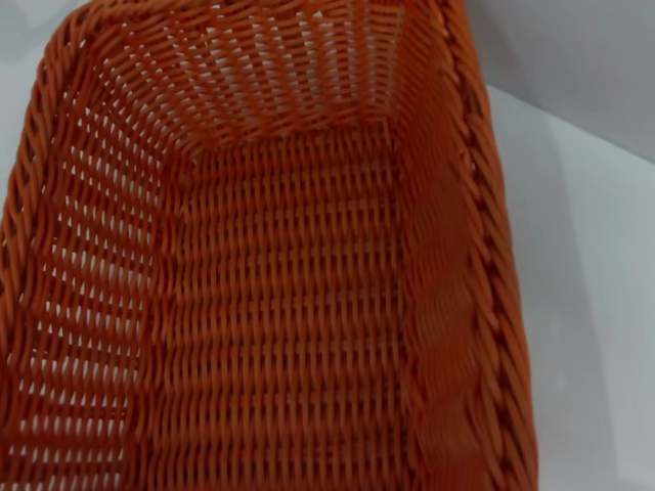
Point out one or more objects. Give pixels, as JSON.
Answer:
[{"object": "woven floor", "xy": [288, 308]}]

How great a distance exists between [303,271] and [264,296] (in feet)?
0.08

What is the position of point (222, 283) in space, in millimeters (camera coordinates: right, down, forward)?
(-61, 20, 335)

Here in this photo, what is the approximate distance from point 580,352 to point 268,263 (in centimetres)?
16.1

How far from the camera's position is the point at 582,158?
1.065 ft

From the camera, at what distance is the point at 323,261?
1.072 feet

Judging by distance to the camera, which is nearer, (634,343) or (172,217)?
(634,343)

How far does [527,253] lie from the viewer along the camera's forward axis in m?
0.31

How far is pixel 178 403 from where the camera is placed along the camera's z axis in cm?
31.6

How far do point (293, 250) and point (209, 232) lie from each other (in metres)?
0.05

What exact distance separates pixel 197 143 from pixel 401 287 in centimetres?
14.9

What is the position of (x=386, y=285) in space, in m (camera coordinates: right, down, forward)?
(0.026, 0.020, 0.311)

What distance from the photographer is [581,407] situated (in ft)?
0.91

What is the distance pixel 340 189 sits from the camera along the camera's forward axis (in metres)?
0.34

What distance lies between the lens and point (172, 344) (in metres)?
0.33

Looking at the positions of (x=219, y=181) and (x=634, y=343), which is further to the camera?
(x=219, y=181)

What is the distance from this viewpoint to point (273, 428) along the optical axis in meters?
0.30
